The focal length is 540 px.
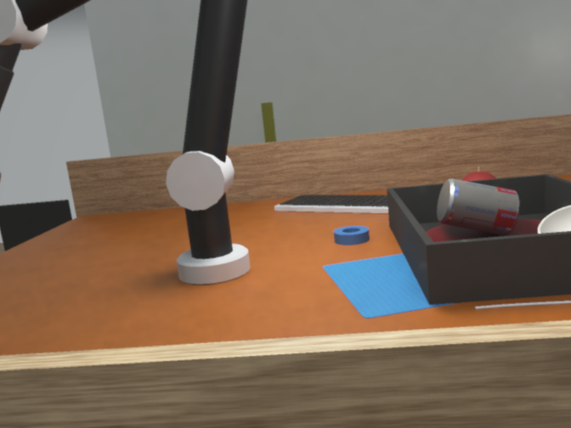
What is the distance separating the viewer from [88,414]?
313 millimetres

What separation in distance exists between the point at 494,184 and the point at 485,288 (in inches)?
16.31

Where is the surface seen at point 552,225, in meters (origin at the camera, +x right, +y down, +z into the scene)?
(0.376, 0.016, 0.745)

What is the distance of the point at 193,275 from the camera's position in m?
0.801

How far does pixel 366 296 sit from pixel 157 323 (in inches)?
10.52

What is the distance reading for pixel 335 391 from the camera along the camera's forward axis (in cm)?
29.6

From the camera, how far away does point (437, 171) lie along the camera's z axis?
54.95 inches

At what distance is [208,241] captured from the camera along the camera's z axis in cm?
80.9

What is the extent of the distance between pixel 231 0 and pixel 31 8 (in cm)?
30.0

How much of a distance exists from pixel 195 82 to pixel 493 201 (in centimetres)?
48.3

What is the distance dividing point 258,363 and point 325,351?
1.49 inches

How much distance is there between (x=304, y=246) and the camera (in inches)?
37.62

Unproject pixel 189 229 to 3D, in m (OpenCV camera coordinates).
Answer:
(-0.145, 0.024, 0.819)

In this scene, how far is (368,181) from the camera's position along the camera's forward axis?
4.650ft

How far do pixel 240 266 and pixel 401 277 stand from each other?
24.1 cm

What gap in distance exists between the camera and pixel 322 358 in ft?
0.959

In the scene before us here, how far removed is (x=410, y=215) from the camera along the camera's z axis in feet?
2.557

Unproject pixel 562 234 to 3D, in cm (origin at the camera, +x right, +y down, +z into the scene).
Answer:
(31.9, 2.4, 61.1)
